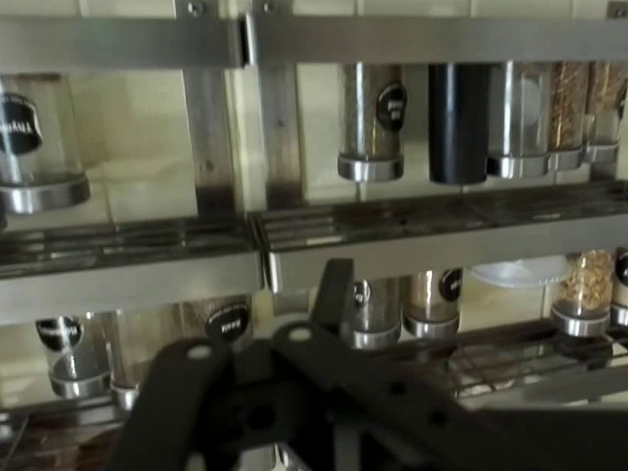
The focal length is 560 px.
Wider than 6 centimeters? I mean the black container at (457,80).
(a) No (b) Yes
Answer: a
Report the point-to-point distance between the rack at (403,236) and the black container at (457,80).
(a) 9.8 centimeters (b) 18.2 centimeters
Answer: a
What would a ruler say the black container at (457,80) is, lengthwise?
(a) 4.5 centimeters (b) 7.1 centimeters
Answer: b
